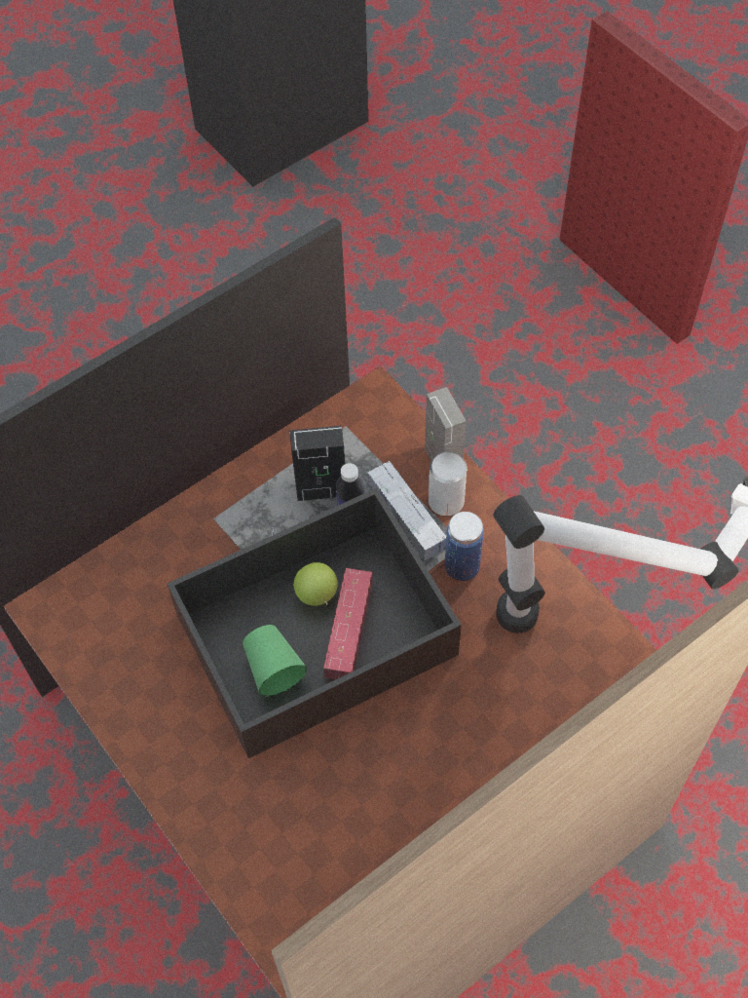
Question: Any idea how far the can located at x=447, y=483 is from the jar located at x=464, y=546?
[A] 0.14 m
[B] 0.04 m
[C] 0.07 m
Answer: [A]

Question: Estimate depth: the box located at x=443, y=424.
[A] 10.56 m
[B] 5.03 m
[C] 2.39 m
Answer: [C]

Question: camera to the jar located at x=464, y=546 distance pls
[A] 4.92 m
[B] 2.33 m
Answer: [B]

